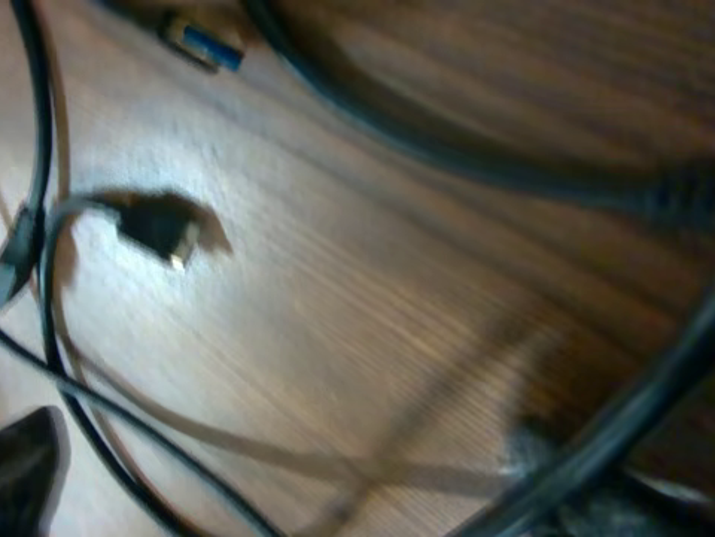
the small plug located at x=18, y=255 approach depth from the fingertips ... 112mm
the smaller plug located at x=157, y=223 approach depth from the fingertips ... 65mm
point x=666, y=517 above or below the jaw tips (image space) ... below
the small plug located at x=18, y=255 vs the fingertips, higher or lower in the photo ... higher
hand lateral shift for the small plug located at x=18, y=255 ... left 114mm
